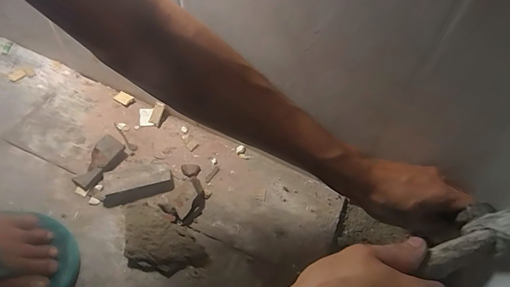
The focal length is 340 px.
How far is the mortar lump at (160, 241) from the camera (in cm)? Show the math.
Edges: (125, 226), (207, 255)
True size ≈ 11.0 cm
Apparent size = √((207 - 125)² + (255 - 226)²) = 87 px
Depth = focal length × true size / apparent size = 340 × 11.0 / 87 = 43.0 cm
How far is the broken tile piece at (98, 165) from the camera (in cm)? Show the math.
Edges: (76, 185), (119, 141)
True size ≈ 8.8 cm
Apparent size = √((119 - 76)² + (185 - 141)²) = 62 px
Depth = focal length × true size / apparent size = 340 × 8.8 / 62 = 48.3 cm
